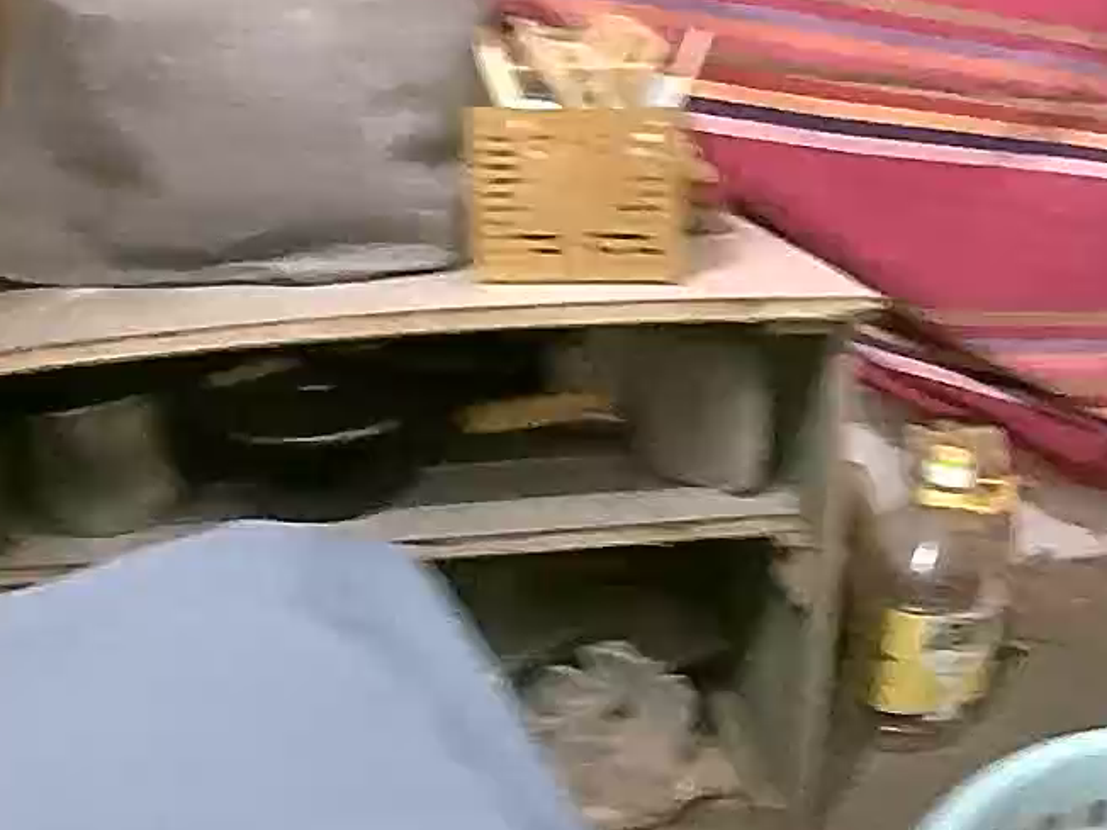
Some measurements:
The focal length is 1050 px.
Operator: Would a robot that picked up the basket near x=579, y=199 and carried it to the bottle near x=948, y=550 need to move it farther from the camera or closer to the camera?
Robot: farther
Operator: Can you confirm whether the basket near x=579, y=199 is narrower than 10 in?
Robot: yes
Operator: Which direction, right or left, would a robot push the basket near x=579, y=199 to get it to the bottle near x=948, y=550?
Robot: right
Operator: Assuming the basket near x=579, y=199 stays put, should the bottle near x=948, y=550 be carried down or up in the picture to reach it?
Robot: up
